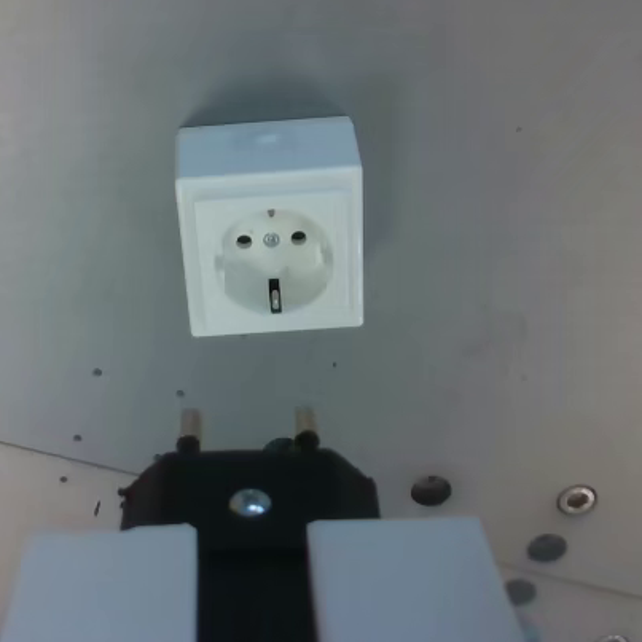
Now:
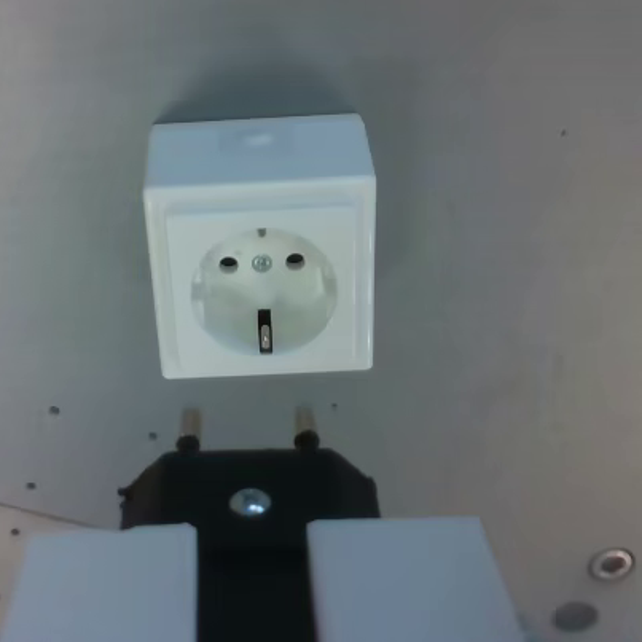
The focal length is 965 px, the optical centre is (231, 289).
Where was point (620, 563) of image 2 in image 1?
[584, 499]
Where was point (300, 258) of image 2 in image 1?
[302, 235]
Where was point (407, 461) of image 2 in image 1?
[397, 411]
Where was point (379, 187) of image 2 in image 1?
[366, 176]
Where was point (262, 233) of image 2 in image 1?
[271, 214]
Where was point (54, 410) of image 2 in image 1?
[98, 372]
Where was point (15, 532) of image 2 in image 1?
[63, 480]
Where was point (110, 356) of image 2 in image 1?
[145, 324]
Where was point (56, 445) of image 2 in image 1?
[99, 402]
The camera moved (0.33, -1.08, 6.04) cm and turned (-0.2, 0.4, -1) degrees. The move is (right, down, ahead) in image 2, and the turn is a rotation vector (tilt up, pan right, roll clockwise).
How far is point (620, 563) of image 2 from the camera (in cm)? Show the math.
In image 1: (584, 499)
Lens distortion: small
Without the rotation = (584, 499) rotated by (0.2, -0.4, 1) degrees = (572, 501)
Shift in y = 501 − 563 = -62 px
Pixels from centre = 501 − 289 = 212 px
Depth = (focal length × move down − pixels from centre × move ahead) ÷ shift = (965 × (-1.08) − 212 × 6.04) ÷ (-62) = (-1042.2 − 1280.48) ÷ (-62) = -2322.68 ÷ (-62) = 37.5 cm
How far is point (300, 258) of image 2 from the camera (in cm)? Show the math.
In image 1: (302, 235)
Lens distortion: small
Without the rotation = (302, 235) rotated by (0.2, -0.4, 1) degrees = (296, 233)
Shift in y = 233 − 258 = -25 px
Pixels from centre = 233 − 289 = -56 px
Depth = (focal length × move down − pixels from centre × move ahead) ÷ shift = (965 × (-1.08) − (-56) × 6.04) ÷ (-25) = (-1042.2 − (-338.24)) ÷ (-25) = -703.96 ÷ (-25) = 28.2 cm
